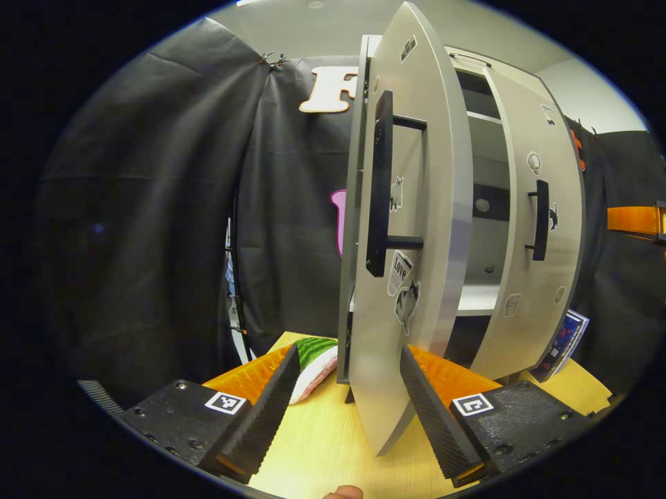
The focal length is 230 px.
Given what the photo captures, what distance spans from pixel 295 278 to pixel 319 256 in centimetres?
12.8

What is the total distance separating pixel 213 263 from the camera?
608 mm

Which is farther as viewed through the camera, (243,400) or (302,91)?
(302,91)

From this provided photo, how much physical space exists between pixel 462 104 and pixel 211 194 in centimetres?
63.1

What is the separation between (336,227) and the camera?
0.707 meters

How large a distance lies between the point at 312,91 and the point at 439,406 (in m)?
0.926

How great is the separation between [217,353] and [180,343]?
0.718ft

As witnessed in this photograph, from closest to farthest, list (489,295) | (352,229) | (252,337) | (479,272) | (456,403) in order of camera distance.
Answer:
1. (456,403)
2. (352,229)
3. (489,295)
4. (479,272)
5. (252,337)

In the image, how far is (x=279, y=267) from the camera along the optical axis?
0.774m

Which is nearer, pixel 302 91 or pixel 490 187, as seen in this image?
pixel 490 187

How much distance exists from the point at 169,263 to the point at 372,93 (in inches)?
23.16

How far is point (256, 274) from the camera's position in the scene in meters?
0.733

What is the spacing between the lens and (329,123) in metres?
0.642

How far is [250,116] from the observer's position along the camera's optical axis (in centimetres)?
60.5

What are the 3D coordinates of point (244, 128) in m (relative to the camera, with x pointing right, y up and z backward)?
(-0.307, 0.457, -0.600)

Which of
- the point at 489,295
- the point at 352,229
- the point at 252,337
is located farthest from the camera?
the point at 252,337

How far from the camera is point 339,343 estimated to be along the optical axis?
0.388m

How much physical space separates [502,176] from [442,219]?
644 millimetres

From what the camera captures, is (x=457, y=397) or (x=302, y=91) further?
(x=302, y=91)

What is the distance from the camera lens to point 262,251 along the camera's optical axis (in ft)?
2.402

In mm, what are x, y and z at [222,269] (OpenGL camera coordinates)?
(-361, -73, -657)

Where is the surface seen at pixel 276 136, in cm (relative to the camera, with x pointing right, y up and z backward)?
(-20.9, 45.1, -67.8)

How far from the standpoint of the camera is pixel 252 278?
73.2 centimetres
